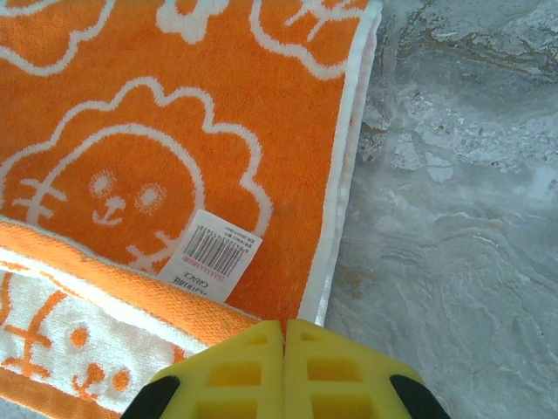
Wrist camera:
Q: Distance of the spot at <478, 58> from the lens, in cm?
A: The depth is 17.7cm.
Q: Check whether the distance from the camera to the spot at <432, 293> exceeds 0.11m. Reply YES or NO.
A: YES
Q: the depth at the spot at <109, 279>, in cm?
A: Looks like 13.5cm.
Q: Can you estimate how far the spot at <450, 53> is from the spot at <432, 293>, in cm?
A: Approximately 12.7cm.
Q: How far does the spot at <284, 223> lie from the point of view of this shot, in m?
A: The depth is 0.175m.
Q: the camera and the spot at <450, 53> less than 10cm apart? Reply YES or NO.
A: NO
